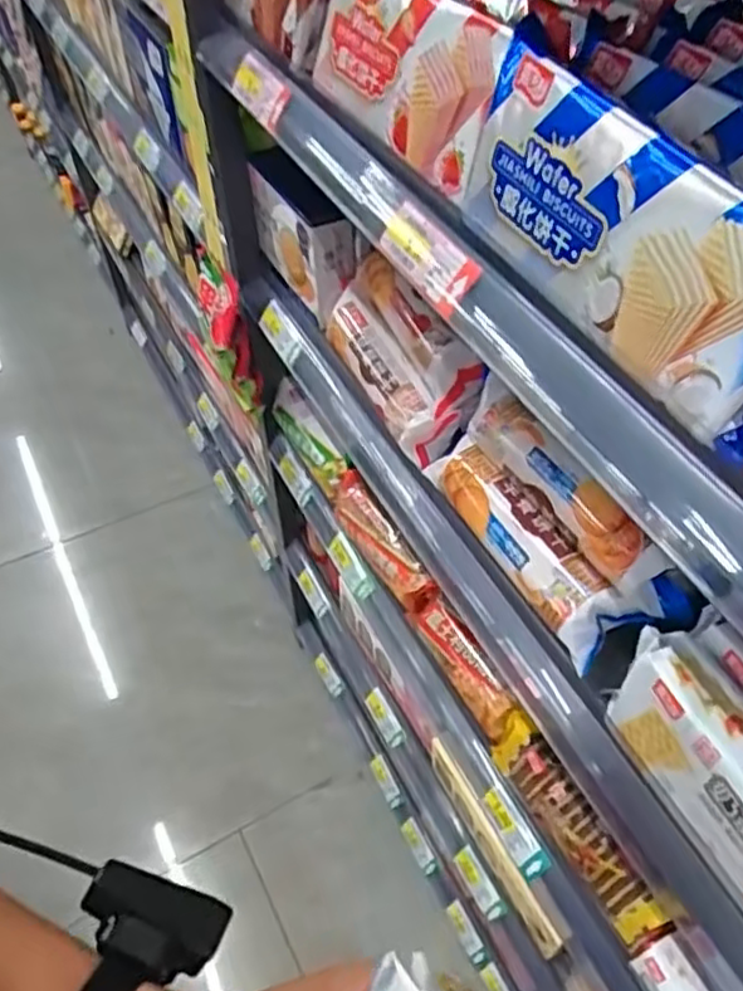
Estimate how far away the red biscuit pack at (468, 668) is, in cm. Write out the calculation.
Opposite edges: (424, 604), (507, 728)
Actual size ≈ 16.3 cm
Apparent size = √((507 − 424)² + (728 − 604)²) = 149 px
Focal length ≈ 770 px
Distance from the camera = focal length × actual size / apparent size = 770 × 16.3 / 149 = 84.2 cm
